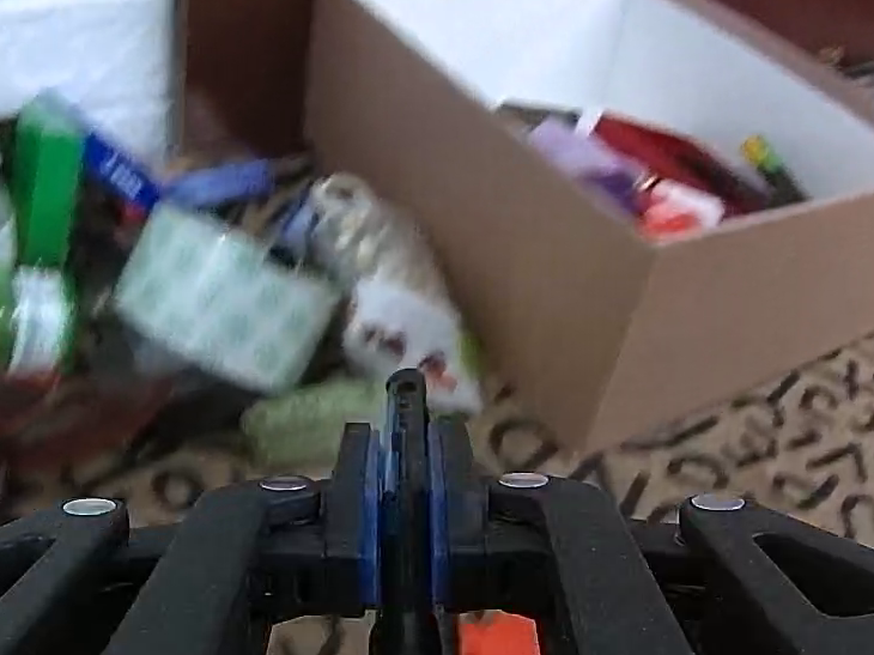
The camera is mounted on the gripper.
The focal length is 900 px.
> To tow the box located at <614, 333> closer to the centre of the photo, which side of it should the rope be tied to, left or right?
Left.
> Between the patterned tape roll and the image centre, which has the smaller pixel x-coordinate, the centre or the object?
The object.
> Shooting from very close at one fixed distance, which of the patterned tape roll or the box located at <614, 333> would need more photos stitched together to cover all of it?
The box.
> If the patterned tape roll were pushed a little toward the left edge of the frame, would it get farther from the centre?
Yes.
